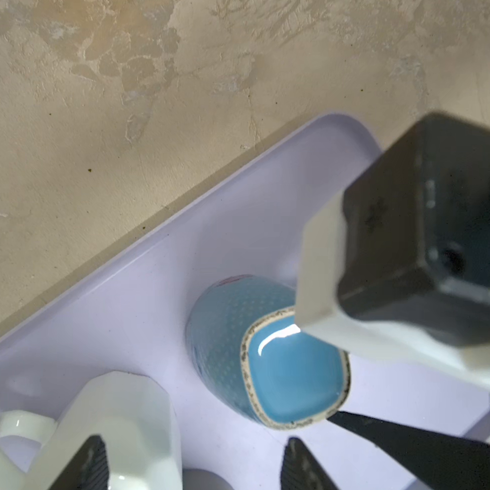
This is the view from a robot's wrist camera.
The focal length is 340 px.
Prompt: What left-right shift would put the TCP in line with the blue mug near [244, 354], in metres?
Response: About 0.020 m right, I think.

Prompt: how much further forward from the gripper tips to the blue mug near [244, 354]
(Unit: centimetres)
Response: Roughly 5.7 cm.

